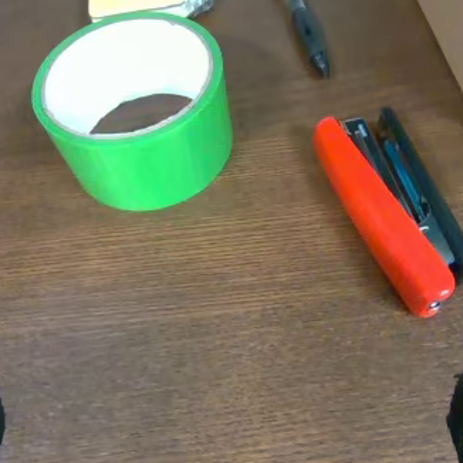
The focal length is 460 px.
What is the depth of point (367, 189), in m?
0.201
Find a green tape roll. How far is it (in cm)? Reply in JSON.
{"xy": [141, 54], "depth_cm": 24.6}
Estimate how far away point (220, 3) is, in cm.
30.9
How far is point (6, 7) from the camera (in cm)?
33.1
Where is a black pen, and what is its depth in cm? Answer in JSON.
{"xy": [306, 22], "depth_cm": 28.2}
